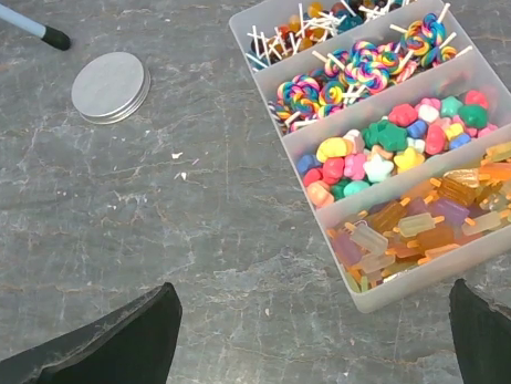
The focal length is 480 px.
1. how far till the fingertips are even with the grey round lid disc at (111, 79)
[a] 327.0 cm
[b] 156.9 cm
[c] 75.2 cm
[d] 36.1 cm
[d] 36.1 cm
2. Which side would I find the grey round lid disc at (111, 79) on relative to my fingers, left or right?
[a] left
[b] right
[a] left
